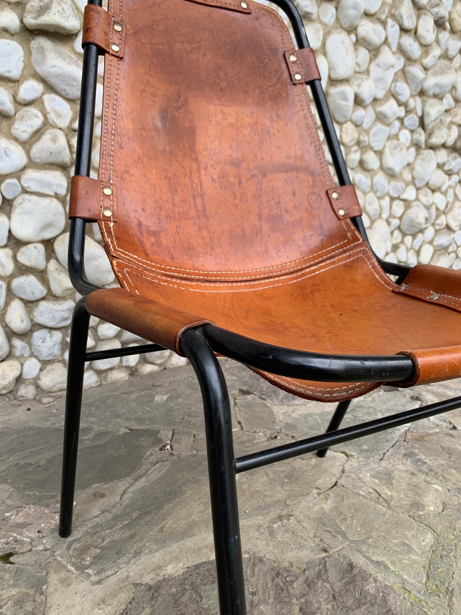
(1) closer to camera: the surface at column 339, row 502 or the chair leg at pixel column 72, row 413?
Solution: The chair leg at pixel column 72, row 413
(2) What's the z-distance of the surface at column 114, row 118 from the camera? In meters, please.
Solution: 1.100 m
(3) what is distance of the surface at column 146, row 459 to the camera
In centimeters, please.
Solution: 135.6 cm
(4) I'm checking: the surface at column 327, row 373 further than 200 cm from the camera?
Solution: No
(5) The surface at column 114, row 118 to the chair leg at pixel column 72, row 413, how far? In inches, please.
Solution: 17.9 in
